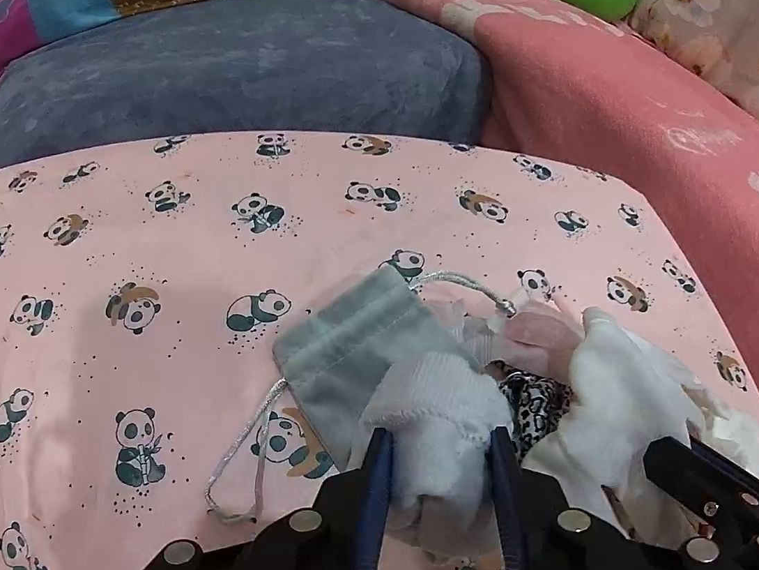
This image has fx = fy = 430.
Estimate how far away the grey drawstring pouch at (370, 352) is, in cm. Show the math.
True size ≈ 7.0 cm
Endpoints: (302, 411), (425, 305)
Size in pixels = sqrt((425 - 302)^2 + (411 - 305)^2) = 162 px
Distance = focal length * true size / size in pixels = 430 * 7.0 / 162 = 18.6 cm
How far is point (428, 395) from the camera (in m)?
0.120
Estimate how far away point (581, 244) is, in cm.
29.1
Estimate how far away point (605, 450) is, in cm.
14.1
